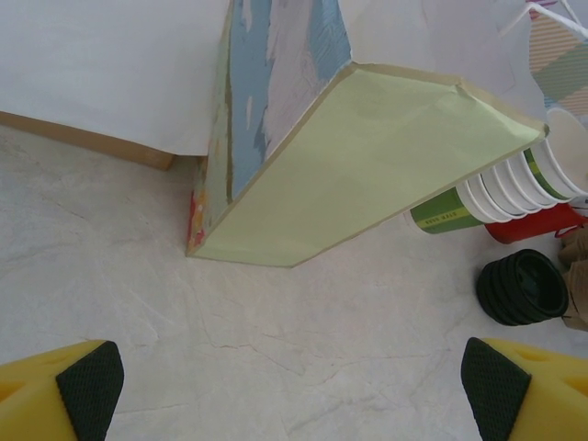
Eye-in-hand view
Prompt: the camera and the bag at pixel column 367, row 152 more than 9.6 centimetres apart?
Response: yes

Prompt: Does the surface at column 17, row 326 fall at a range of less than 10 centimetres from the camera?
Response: no

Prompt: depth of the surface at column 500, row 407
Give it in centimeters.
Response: Depth: 7.8 centimetres.

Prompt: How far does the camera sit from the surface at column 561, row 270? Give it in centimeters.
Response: About 61.2 centimetres.

